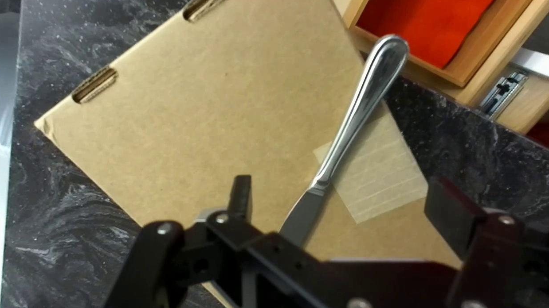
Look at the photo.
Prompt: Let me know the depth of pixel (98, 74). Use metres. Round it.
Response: 0.21

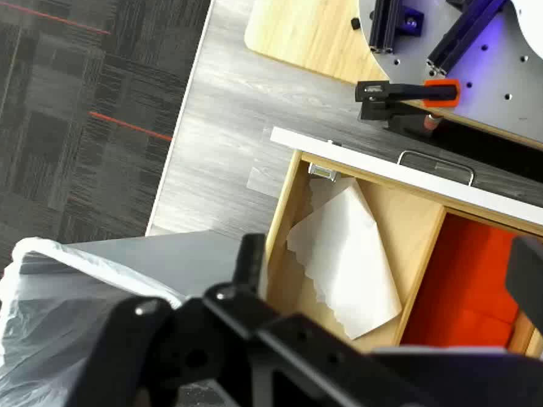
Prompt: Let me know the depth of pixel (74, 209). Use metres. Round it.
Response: 1.71

